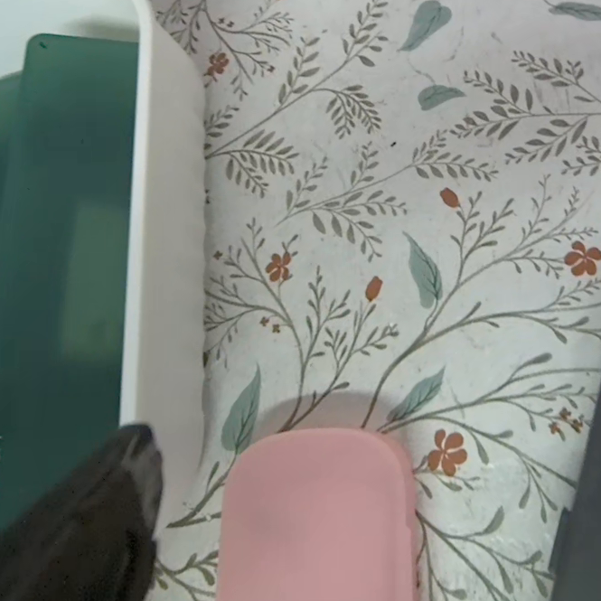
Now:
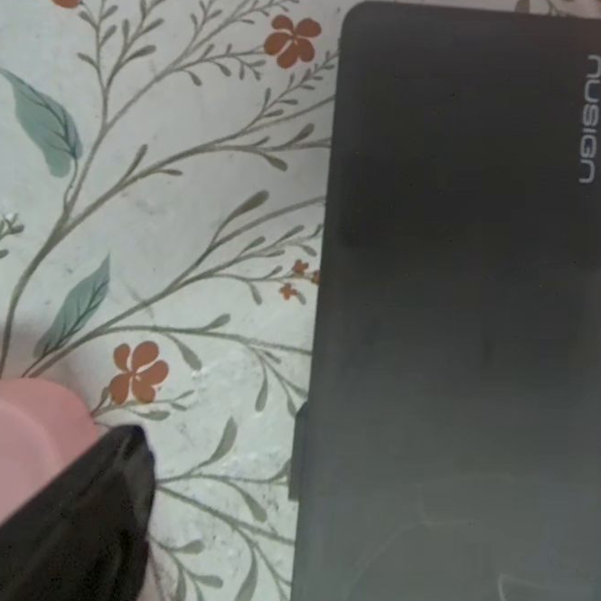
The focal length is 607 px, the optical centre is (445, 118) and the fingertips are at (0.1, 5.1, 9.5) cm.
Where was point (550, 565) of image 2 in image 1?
out of view
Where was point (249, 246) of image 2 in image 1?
[533, 388]
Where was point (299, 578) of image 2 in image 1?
out of view
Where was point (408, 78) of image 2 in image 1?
out of view
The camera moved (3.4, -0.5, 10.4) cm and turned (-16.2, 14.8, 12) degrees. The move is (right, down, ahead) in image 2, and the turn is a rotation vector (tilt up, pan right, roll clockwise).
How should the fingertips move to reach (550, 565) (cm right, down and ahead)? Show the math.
Same point in image 1: out of view, so can't triangulate
Depth ≈ 13.5 cm
Right of the camera ≈ 2.3 cm
Down from the camera ≈ 9.3 cm
From the fingertips = (right, down, depth) - fingertips = (2.3, 9.3, 13.5) - (0.1, 5.1, 9.5) = (2.2, 4.2, 4.0) cm
Between the fingers? no
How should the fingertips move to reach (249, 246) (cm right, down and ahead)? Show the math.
Same point in image 1: (533, 388)
Lens distortion: small
Corrected for the turn = (533, 388) rotated by (16.2, -14.8, -12) degrees = (407, 193)
Parallax in x = 407 - 249 = 158 px
Pixels from centre = 407 - 445 = -38 px
Depth = (focal length * move right - pixels from centre * move ahead) / parallax = (607 * 3.4 - (-38) * 10.4) / 158 = (2063.8 - (-395.2)) / 158 = 2459 / 158 = 15.6 cm
Right of the camera ≈ -5.0 cm
Down from the camera ≈ 3.1 cm
From the fingertips = (right, down, depth) - fingertips = (-5.0, 3.1, 15.6) - (0.1, 5.1, 9.5) = (-5.1, -2.0, 6.1) cm
Between the fingers? no
